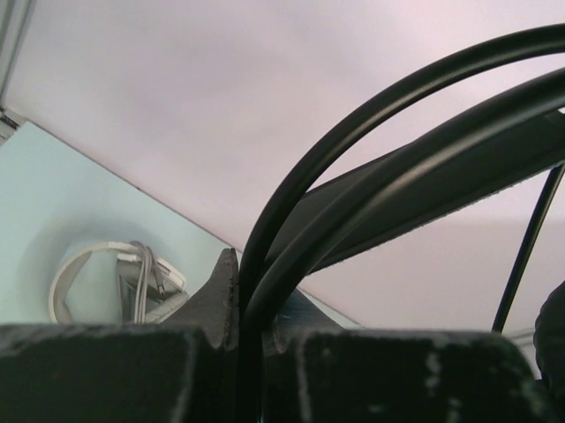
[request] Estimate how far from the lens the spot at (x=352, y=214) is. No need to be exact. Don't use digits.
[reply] seventy-nine millimetres
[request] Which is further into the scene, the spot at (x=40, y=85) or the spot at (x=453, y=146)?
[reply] the spot at (x=40, y=85)
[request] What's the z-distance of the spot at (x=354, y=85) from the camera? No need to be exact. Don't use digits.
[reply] five hundred forty millimetres
